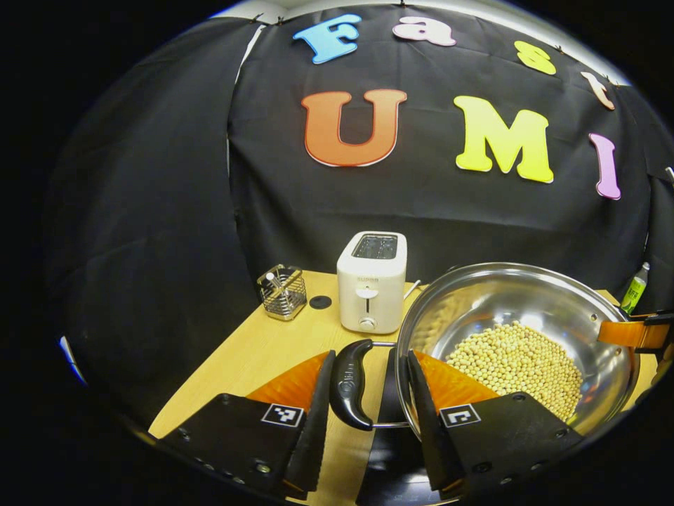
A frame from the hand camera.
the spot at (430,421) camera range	0.055 m
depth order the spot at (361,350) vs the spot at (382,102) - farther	The spot at (382,102)
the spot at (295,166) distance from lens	0.605 m
